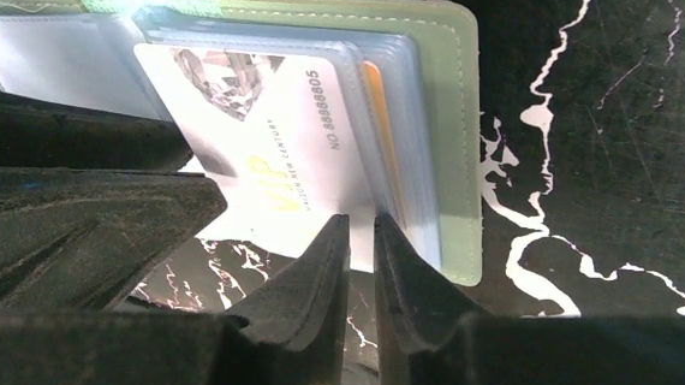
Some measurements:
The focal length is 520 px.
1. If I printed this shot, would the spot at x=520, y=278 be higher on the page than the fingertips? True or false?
False
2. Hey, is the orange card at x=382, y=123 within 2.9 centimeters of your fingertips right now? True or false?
False
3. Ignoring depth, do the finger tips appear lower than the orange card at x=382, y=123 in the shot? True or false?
True
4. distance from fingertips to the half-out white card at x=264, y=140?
3.2 centimeters
